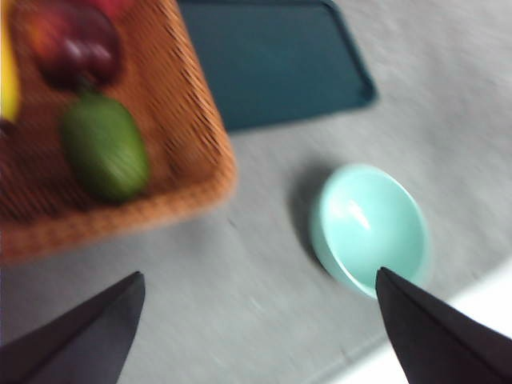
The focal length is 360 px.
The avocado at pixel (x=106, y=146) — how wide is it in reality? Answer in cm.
Probably around 5.1cm.
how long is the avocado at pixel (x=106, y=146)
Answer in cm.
7.8cm.
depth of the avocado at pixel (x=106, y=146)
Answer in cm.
Roughly 24.6cm.
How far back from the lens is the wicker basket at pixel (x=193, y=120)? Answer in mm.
Roughly 299mm.
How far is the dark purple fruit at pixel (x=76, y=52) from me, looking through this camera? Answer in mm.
About 261mm from the camera.
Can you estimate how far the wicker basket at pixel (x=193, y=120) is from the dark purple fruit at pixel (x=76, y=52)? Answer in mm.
94mm or so.
